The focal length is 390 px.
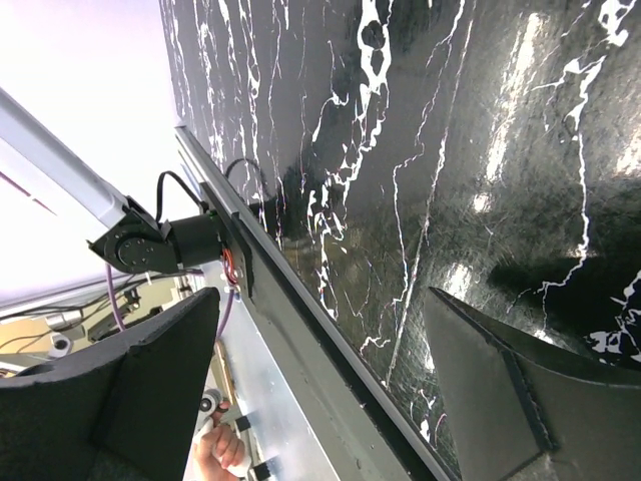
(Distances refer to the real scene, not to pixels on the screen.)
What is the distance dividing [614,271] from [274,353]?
0.381m

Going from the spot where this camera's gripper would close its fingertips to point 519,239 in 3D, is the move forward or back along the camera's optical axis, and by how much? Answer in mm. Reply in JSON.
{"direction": "back", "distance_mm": 23}

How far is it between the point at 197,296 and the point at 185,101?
1.688ft

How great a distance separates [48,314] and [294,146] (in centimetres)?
74.7

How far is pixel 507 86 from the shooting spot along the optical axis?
0.384 feet

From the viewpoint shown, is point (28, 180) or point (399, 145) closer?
point (399, 145)

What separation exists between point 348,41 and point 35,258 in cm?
74.6

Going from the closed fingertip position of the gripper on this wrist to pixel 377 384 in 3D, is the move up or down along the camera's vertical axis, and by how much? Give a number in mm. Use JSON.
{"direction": "down", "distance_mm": 68}

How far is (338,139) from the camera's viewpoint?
0.698 feet

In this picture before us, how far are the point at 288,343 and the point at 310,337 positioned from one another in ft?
0.217

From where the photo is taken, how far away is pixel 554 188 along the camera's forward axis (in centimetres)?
11.2

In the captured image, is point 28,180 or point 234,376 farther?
point 234,376

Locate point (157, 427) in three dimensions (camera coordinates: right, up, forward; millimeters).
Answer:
(-40, -44, 94)

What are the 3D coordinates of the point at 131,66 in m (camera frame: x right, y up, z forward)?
(-0.309, 0.285, 0.621)

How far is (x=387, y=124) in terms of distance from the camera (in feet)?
0.565

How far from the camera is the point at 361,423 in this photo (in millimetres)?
275

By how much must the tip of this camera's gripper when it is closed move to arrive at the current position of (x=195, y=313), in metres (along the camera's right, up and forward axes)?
(-0.038, -0.002, -0.028)

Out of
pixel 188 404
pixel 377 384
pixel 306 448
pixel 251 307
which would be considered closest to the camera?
pixel 188 404

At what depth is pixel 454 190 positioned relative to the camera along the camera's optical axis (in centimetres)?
14.7

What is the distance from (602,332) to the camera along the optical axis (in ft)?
0.359

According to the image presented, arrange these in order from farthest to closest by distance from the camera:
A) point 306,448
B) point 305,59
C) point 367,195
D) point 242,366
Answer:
point 242,366
point 306,448
point 305,59
point 367,195

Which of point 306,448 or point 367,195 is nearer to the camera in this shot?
point 367,195

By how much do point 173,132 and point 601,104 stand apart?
0.725 metres

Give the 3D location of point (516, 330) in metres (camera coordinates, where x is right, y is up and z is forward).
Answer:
(0.049, -0.022, 0.099)

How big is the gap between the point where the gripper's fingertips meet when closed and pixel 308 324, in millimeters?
187

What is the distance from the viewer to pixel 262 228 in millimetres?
379

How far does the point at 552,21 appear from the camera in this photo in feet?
0.333
